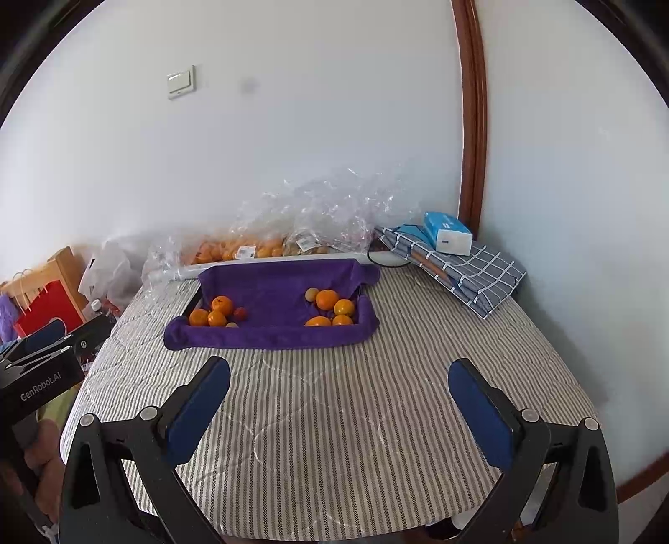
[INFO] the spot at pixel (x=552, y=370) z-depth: 30 centimetres.
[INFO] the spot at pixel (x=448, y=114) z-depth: 57 centimetres.
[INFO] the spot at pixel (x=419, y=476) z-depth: 22 centimetres.
